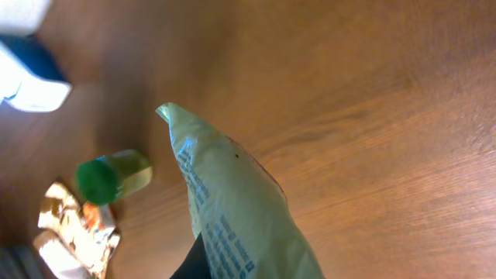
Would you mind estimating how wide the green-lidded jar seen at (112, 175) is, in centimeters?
That'd be about 6.3 cm.
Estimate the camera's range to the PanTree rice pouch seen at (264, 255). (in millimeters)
63 mm.
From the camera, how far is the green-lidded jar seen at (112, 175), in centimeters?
Close to 34.9 cm.
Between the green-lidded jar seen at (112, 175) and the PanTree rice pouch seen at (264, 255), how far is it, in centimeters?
approx 34.5 cm
